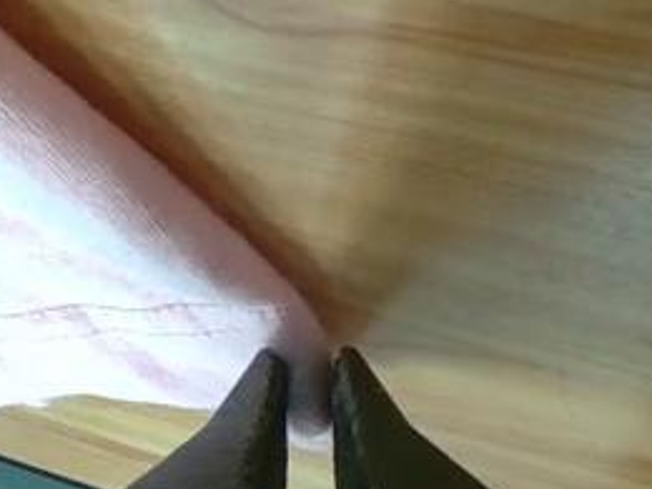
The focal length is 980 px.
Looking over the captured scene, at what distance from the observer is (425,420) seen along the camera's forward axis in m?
0.17

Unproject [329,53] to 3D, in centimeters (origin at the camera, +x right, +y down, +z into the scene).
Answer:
(0.0, -1.9, 9.5)

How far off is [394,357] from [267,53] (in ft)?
0.22

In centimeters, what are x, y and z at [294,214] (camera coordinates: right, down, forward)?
(-0.4, -0.4, 12.5)

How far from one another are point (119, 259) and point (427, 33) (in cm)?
6.6

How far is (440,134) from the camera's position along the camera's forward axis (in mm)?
101

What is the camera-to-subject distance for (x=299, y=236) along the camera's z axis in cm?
13.0

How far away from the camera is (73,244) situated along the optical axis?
140 millimetres

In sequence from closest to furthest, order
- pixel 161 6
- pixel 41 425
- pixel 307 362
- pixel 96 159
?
pixel 161 6, pixel 96 159, pixel 307 362, pixel 41 425

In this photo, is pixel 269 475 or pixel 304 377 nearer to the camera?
pixel 269 475

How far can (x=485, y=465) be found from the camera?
18.2 centimetres

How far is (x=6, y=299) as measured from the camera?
170mm

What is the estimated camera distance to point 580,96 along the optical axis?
89 millimetres

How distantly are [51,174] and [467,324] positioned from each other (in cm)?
5.9

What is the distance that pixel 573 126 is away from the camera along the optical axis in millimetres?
93

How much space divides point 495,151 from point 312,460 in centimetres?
13.0

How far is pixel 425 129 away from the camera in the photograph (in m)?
0.10

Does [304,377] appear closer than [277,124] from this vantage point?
No

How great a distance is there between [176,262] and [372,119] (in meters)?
0.04

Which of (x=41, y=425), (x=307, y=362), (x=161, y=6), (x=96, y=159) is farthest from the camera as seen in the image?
(x=41, y=425)

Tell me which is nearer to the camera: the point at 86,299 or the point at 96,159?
the point at 96,159

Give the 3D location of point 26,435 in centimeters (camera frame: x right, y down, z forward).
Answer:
(-9.1, 5.8, 29.3)

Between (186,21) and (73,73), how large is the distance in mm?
22
